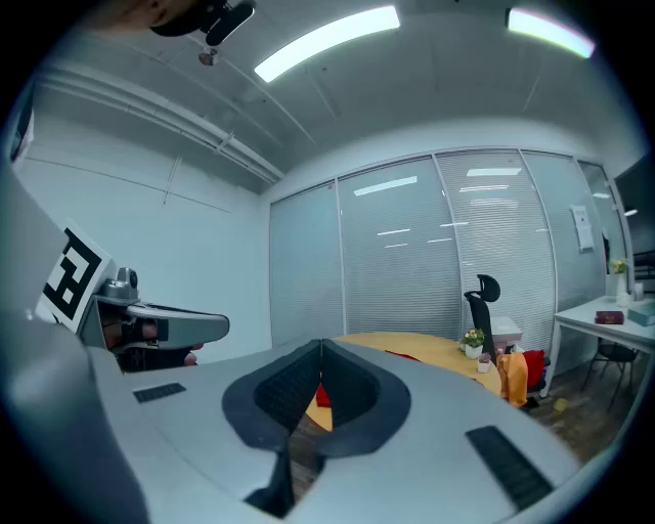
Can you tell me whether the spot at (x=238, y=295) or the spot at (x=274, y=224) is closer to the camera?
The spot at (x=238, y=295).
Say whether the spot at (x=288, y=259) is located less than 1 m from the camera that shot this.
No.
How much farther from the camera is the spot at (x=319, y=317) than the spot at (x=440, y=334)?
0.55 m.
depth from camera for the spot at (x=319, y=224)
1.76 m.
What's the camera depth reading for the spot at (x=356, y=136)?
1.61 m.
